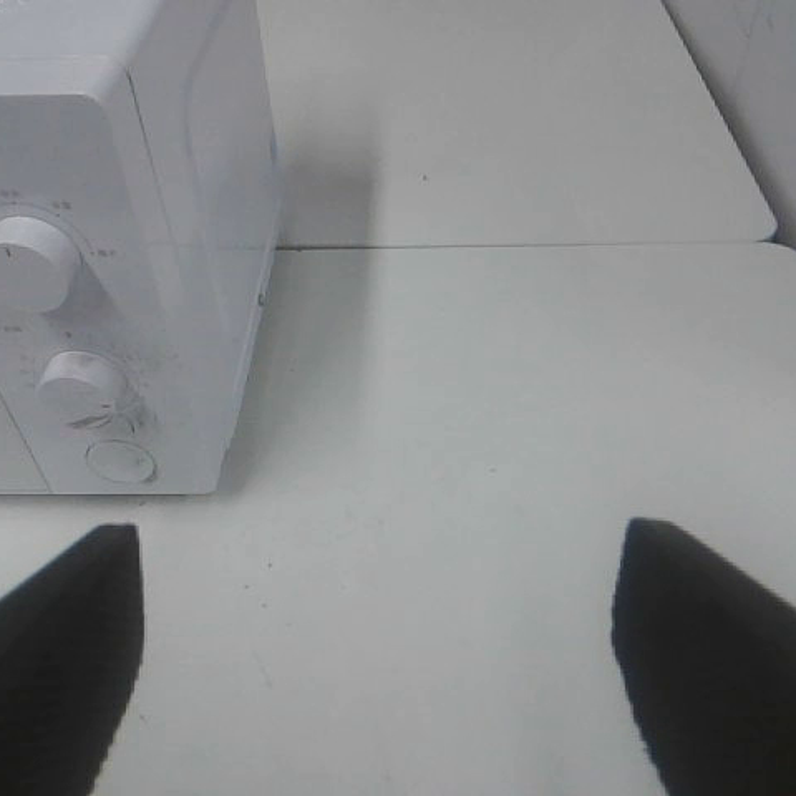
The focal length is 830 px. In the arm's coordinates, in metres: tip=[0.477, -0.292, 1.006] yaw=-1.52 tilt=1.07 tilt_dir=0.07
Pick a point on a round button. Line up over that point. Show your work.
Round button: pixel (30, 261)
Going straight down, the gripper lands: below the picture
Gap right in the picture ≈ -0.135 m
Gap up in the picture ≈ 0.190 m
Picture right, in the arm's axes = (cos(yaw), sin(yaw)) = (cos(-1.52), sin(-1.52)) = (0.051, -0.999)
Picture up, in the arm's axes = (-sin(yaw), cos(yaw)) = (0.999, 0.051)
Move = gap right × picture right + gap up × picture up = -0.135 × (0.051, -0.999) + 0.190 × (0.999, 0.051) = (0.183, 0.145) m
New position = tip + move = (0.477, -0.292) + (0.183, 0.145) = (0.660, -0.147) m
Length of the move = √(0.183² + 0.145²) = 0.233 m
Lined up before moving (within 0.02 m)? 0.233 ≥ 0.02, so no
